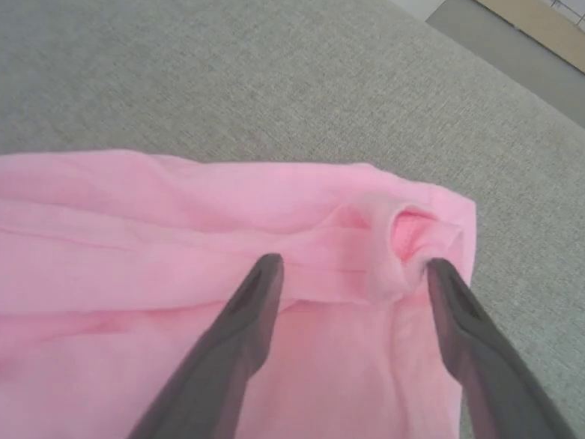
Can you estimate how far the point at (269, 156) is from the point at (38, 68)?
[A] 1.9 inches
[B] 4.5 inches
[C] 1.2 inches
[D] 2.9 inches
[B]
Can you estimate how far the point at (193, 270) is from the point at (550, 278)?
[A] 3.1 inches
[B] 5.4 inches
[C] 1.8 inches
[B]
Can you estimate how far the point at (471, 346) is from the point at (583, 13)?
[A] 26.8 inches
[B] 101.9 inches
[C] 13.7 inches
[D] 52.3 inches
[A]
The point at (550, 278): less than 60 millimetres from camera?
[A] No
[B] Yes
[A]
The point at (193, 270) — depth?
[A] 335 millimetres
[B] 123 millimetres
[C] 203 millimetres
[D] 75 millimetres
[B]
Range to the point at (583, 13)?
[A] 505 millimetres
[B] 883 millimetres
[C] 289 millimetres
[A]
